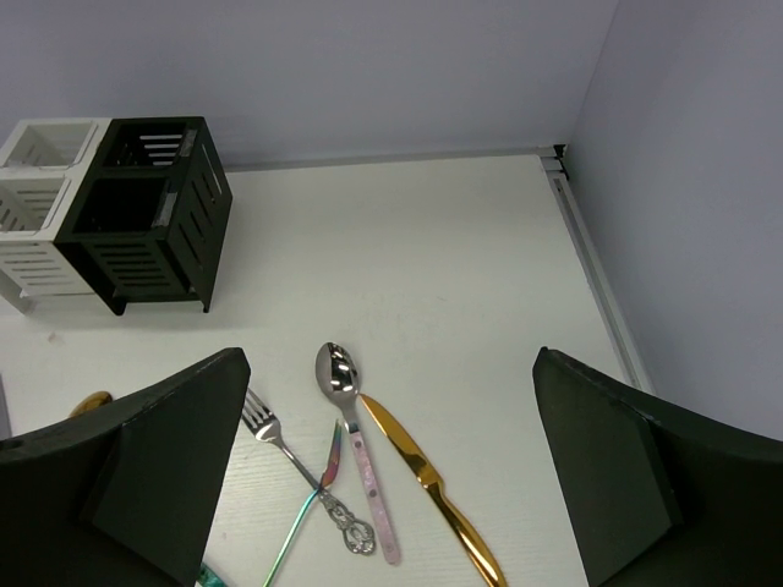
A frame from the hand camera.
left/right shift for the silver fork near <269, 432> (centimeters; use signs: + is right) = -11.5
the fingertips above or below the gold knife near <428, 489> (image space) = above
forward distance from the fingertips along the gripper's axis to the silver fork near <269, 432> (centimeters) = 12.1
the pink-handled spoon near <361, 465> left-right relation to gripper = left
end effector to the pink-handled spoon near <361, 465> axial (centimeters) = 8.9
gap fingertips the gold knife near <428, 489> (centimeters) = 33.0
